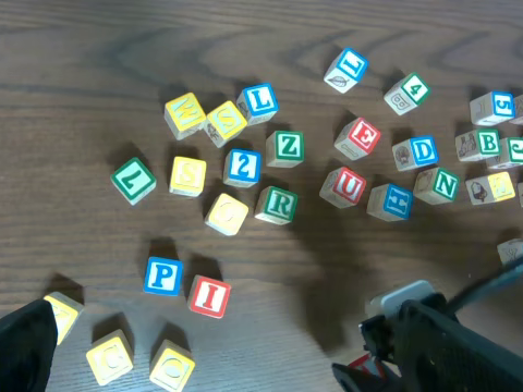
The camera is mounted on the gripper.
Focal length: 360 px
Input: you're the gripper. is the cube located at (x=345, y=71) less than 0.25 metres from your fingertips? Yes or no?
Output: no
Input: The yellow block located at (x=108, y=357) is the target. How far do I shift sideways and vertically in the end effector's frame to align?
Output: 0.093 metres to the left, then 0.176 metres down
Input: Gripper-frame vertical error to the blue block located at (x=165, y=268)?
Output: 0.122 metres down
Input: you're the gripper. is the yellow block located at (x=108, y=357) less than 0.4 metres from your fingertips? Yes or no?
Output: yes
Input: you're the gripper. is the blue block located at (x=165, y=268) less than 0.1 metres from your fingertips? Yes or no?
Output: no
